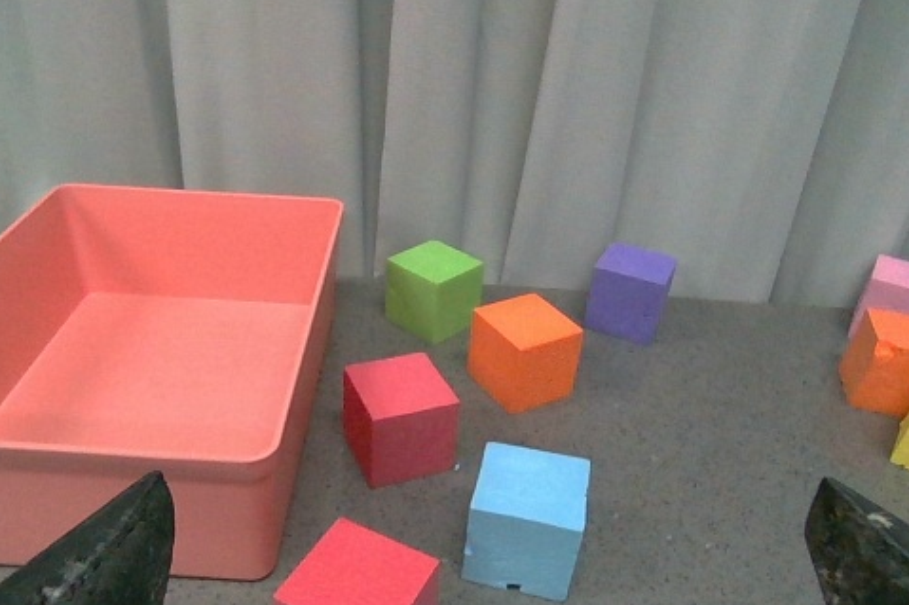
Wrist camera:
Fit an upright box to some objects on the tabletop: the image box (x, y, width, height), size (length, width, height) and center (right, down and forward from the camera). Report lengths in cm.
- light blue cube: [461, 442, 129, 159]; [6.2, 5.5, 6.2]; [4.1, 12.9, 43.3] cm

